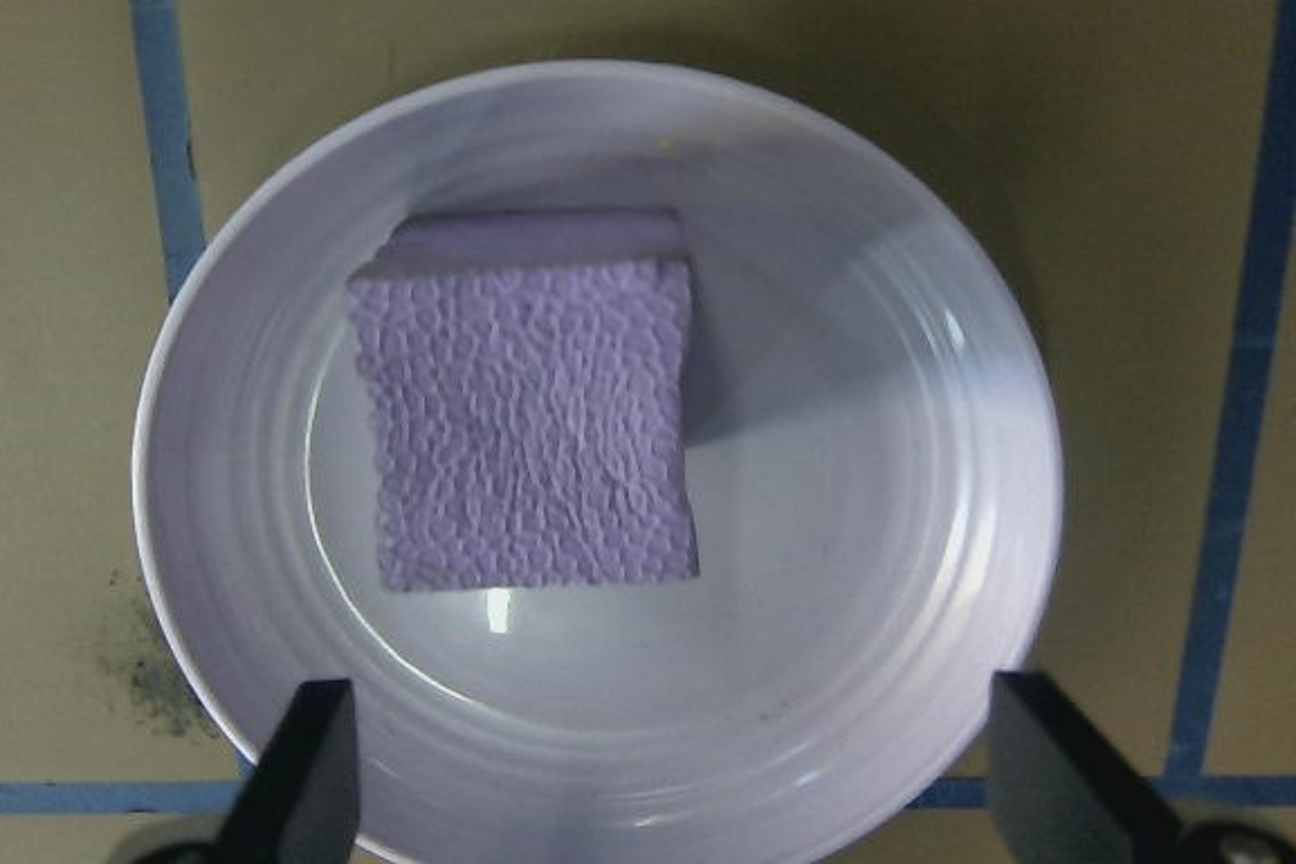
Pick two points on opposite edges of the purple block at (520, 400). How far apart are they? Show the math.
True span ≈ 5.3 cm
Opposite edges: (374, 405), (682, 395)
Span in the image = sqrt((682 - 374)^2 + (405 - 395)^2) = 308 px
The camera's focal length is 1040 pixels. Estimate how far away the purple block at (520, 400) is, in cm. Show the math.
Distance from the camera = focal length * true span / span in the image = 1040 * 5.3 / 308 = 17.9 cm
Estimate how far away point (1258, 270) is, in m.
0.229
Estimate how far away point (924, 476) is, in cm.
23.7
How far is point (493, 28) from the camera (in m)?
0.221
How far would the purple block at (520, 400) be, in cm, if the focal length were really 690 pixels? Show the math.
Distance from the camera = focal length * true span / span in the image = 690 * 5.3 / 308 = 11.9 cm
